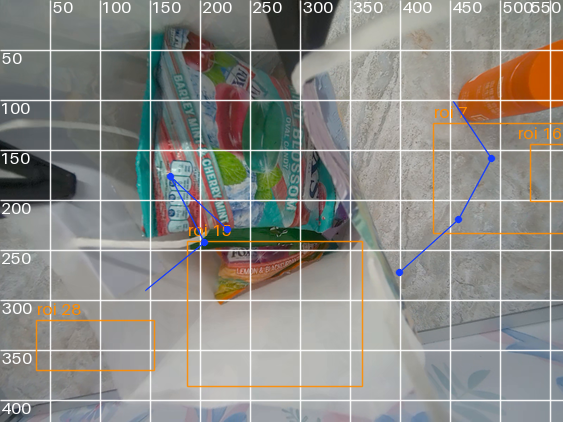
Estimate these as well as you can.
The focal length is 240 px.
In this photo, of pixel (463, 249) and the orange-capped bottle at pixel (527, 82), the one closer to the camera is the orange-capped bottle at pixel (527, 82).
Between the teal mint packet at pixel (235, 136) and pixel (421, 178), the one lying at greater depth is pixel (421, 178).
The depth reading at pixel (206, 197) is 152mm.
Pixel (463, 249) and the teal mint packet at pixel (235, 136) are 358mm apart.
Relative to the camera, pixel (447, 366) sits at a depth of 345mm.
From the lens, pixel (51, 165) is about 132mm away.
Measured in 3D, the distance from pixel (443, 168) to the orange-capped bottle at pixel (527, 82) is 131mm.
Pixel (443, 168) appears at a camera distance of 310mm.
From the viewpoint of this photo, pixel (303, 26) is 65mm away.
